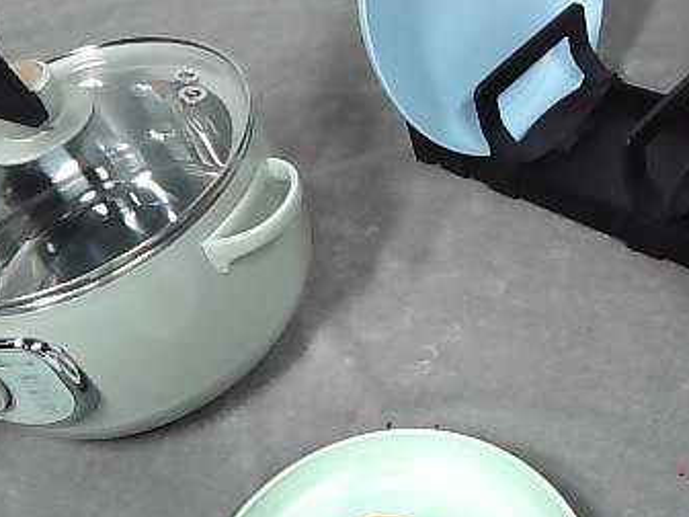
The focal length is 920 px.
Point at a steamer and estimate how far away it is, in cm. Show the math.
Location: (122, 290)
Edge pixels: (38, 129), (193, 411)
Apparent size = √((193 − 38)² + (411 − 129)²) = 322 px
True size ≈ 18.0 cm
Depth = focal length × true size ÷ apparent size = 920 × 18.0 ÷ 322 = 51.4 cm
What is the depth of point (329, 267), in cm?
63.5
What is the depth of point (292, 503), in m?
0.501
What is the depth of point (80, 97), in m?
0.530
